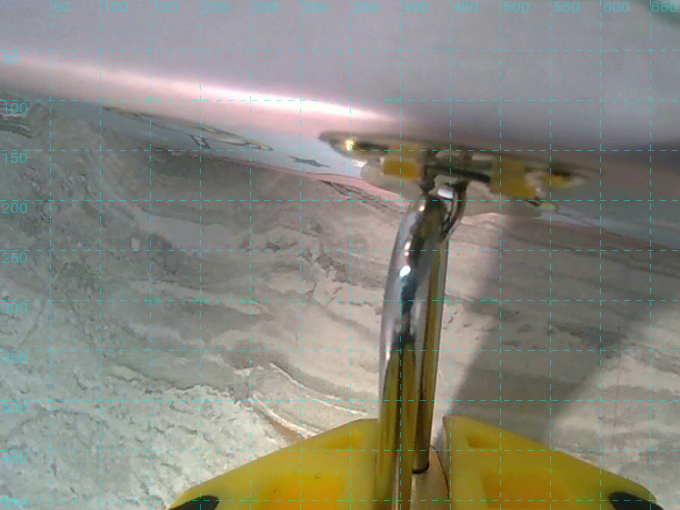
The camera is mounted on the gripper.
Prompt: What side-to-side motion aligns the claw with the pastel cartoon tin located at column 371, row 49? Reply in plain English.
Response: Roughly 0.4 cm to the left for the pastel cartoon tin located at column 371, row 49.

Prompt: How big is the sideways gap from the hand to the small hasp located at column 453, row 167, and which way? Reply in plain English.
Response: 0.6 cm to the right.

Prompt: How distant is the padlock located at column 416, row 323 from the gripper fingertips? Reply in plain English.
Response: Estimated at 3.6 cm.

